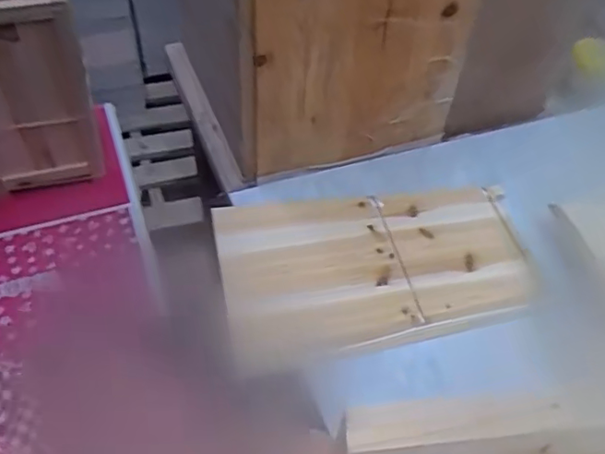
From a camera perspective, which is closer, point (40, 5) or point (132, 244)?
point (40, 5)

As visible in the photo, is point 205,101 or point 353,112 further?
point 205,101

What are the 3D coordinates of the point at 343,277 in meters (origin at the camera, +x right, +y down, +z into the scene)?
(0.046, 0.056, 0.651)

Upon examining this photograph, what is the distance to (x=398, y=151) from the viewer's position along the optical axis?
82.1 centimetres

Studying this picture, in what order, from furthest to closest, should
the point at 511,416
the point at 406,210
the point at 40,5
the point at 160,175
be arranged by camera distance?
the point at 160,175
the point at 40,5
the point at 406,210
the point at 511,416

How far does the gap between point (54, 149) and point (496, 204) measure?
78.7 cm

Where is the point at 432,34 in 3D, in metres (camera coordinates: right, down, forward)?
(0.158, -0.235, 0.707)

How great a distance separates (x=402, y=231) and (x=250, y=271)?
0.623 feet

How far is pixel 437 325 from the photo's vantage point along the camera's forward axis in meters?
0.62

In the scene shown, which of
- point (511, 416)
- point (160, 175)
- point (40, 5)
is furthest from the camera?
point (160, 175)

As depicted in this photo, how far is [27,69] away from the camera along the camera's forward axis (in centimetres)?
93.3

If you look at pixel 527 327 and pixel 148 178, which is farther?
pixel 148 178

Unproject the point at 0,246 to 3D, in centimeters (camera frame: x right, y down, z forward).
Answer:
(-53.8, 3.5, 103.3)

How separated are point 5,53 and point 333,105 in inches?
21.07

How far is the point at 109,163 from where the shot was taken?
1.15m

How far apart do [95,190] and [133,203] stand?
3.36 inches

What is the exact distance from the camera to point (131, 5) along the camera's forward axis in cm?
168.5

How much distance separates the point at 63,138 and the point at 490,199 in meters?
0.76

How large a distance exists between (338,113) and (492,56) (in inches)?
8.45

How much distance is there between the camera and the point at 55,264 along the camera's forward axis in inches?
40.10

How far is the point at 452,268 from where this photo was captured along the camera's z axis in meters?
0.66

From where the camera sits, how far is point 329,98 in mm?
738

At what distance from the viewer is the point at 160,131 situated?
5.765ft
